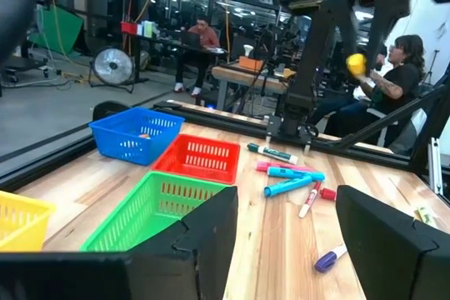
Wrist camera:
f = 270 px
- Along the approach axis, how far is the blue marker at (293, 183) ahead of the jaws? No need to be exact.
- 35 cm
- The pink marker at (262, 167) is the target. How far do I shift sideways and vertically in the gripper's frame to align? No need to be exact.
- 2 cm left, 16 cm down
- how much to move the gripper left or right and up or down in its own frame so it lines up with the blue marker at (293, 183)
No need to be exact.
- 4 cm right, 17 cm down
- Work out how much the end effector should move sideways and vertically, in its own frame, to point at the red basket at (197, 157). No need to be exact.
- 14 cm left, 13 cm down
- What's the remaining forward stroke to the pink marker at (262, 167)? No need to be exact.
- 41 cm
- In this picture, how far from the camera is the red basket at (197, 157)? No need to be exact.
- 51 cm
